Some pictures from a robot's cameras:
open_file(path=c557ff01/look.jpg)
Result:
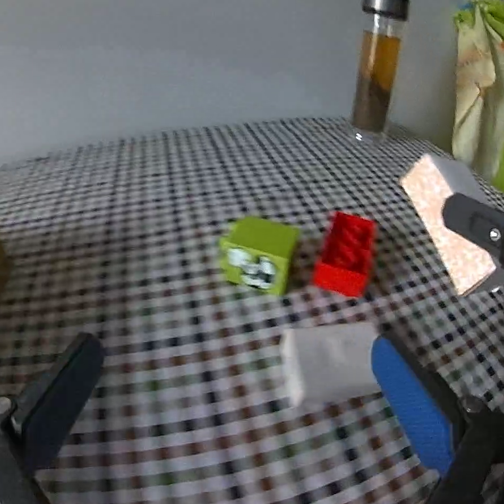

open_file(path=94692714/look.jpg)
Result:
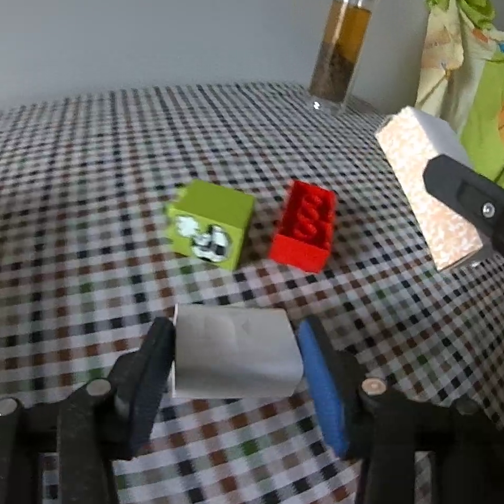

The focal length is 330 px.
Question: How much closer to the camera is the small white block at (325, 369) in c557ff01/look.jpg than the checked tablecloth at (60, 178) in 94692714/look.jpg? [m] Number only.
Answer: 0.080

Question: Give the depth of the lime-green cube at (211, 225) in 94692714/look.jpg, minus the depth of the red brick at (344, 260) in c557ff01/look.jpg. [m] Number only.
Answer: -0.037

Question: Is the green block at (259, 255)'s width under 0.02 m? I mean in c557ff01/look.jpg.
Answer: no

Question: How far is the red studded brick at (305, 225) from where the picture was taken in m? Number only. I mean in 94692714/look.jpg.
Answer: 0.189

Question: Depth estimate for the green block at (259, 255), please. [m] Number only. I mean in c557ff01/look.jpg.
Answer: 0.184

